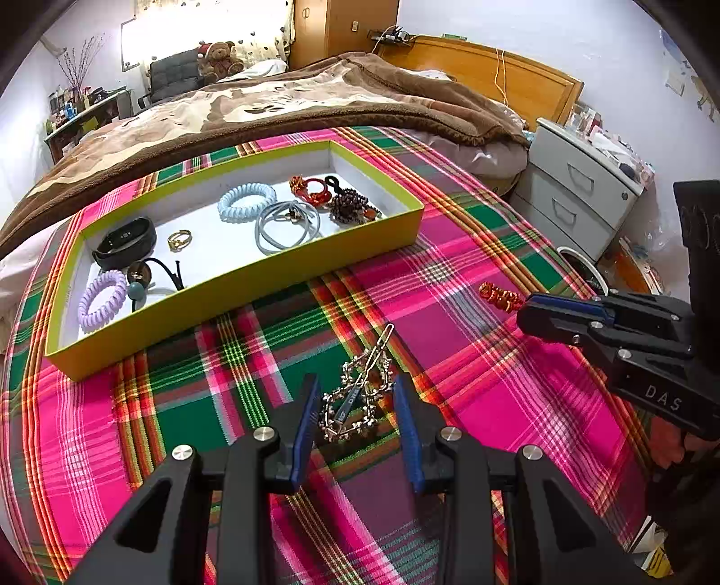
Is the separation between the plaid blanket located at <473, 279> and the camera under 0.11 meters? No
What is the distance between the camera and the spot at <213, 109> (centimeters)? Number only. 74.1
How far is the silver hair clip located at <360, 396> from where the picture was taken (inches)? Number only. 5.2
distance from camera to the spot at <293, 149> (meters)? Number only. 0.238
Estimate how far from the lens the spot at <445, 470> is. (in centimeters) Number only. 6.7
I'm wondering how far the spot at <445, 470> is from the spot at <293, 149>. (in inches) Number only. 11.1
